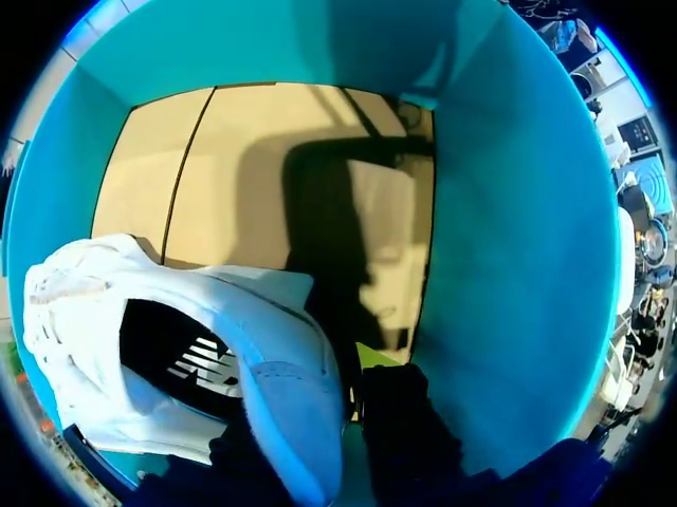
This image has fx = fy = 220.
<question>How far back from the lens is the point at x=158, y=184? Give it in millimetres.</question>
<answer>146 millimetres</answer>
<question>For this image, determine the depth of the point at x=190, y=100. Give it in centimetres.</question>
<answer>14.9 centimetres</answer>
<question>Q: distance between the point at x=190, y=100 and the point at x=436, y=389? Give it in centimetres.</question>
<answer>32.5 centimetres</answer>
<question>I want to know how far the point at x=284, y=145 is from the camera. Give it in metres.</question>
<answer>0.154 metres</answer>
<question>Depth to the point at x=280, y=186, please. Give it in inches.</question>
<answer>6.0 inches</answer>
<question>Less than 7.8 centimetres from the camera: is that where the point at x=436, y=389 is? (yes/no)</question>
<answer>no</answer>
